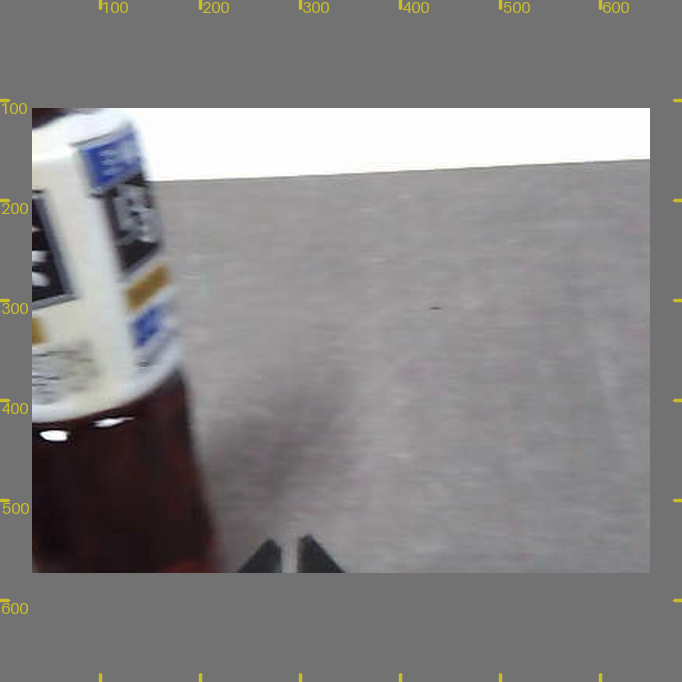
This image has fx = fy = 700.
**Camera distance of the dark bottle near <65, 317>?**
18.3 cm

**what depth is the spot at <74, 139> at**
17.6 cm

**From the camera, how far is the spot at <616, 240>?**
52.9 cm

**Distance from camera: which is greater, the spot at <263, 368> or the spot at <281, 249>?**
the spot at <281, 249>

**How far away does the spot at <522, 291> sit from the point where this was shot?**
46.3 cm

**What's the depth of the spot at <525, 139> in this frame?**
68.7 cm

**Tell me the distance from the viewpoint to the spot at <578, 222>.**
56.1 cm

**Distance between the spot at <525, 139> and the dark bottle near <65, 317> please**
58.8 cm

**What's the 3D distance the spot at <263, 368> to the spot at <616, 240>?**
29.2 cm

